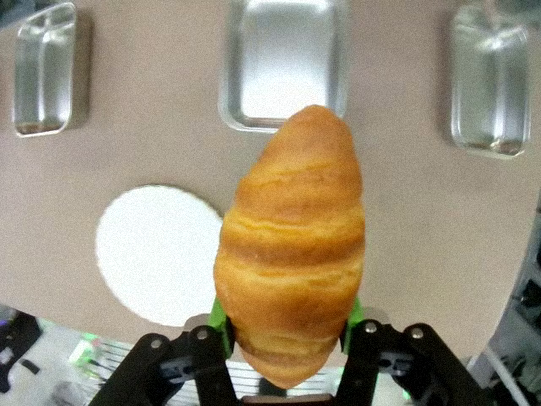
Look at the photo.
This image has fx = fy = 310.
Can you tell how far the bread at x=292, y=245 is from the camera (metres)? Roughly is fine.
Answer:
Estimated at 0.10 m.
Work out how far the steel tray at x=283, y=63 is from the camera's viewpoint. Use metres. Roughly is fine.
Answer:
I'd estimate 0.34 m.
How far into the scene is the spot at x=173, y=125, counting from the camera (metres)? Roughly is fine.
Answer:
0.37 m from the camera.
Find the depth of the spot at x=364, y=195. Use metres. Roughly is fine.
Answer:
The depth is 0.38 m.
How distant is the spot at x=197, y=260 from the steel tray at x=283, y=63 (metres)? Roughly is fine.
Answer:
It comes to 0.28 m.
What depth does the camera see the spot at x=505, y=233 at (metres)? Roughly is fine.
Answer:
It's 0.38 m away.
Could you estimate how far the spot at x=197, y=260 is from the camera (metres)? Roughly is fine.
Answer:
Estimated at 0.42 m.
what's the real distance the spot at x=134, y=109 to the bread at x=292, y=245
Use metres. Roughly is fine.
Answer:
Approximately 0.36 m.
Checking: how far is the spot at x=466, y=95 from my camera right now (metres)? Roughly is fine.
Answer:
0.33 m.
